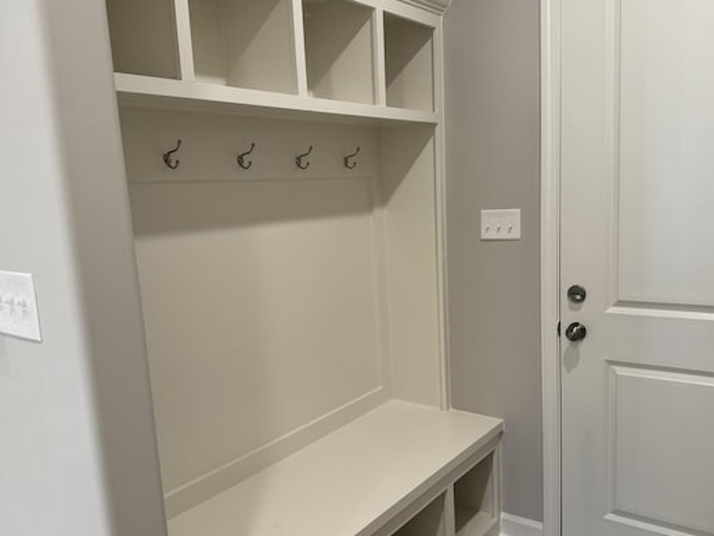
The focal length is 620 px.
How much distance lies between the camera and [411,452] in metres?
2.13

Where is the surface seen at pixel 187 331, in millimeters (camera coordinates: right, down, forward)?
(-499, 188, 1821)

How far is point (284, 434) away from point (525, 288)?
3.30ft

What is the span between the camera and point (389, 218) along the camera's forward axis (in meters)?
2.53

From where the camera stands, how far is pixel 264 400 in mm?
2063

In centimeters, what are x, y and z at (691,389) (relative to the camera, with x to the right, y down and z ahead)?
(106, 39, 197)

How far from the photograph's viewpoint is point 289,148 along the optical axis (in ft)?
6.96

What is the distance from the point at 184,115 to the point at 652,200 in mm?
1443

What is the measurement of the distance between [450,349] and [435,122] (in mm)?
888

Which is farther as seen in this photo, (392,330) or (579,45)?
(392,330)

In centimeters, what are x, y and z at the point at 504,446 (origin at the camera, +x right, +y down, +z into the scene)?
(58, 70, 241)

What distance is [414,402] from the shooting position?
8.50 ft

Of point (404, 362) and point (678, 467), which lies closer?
point (678, 467)

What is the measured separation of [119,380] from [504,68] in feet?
5.70

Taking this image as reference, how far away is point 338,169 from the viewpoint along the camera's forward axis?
91.1 inches

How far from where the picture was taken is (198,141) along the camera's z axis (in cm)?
183

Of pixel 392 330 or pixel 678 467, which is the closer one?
pixel 678 467

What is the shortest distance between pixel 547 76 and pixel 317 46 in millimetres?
783

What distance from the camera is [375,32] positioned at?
2.02 m

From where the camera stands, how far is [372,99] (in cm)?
205

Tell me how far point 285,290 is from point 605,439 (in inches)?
48.2
